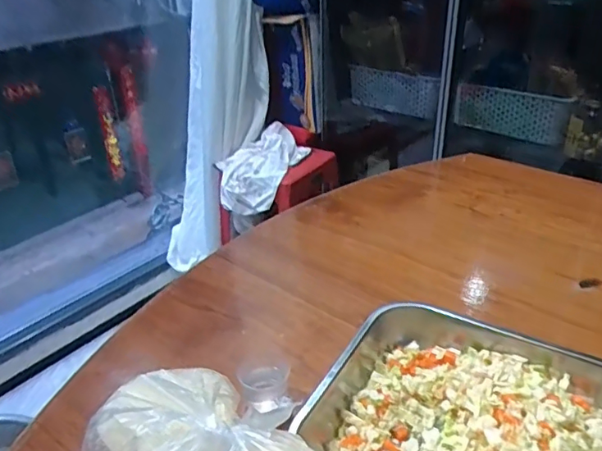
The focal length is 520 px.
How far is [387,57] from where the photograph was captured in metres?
1.93

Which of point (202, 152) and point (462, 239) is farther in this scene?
point (202, 152)

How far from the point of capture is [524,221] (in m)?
0.61

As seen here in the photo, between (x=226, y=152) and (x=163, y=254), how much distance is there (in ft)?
1.51

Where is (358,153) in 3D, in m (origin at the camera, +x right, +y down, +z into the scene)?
(0.217, -0.270, 1.946)

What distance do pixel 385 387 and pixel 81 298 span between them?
148.9cm

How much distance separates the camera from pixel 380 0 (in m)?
1.88

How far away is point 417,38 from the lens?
1.98m

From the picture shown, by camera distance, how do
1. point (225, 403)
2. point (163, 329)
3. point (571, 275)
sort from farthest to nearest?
point (571, 275) > point (163, 329) > point (225, 403)

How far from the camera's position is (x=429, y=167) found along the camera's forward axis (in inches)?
28.87

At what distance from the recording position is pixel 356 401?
37.0 centimetres

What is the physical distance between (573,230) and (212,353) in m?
0.42

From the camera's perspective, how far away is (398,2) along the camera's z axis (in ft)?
6.31

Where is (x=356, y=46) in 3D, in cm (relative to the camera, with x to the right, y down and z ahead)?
(19.7, -63.7, 184.2)

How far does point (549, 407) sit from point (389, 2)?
1.85 m

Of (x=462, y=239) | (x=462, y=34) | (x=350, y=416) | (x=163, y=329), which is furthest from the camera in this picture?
(x=462, y=34)

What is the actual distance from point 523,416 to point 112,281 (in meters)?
1.59

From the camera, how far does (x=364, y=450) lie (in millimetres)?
340

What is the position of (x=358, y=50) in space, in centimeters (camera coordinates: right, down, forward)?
(20.6, -62.3, 184.3)

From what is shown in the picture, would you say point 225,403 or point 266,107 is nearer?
point 225,403

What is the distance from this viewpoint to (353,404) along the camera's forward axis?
14.48 inches

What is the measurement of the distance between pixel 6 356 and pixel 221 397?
59.46 inches

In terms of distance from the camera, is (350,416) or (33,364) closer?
(350,416)
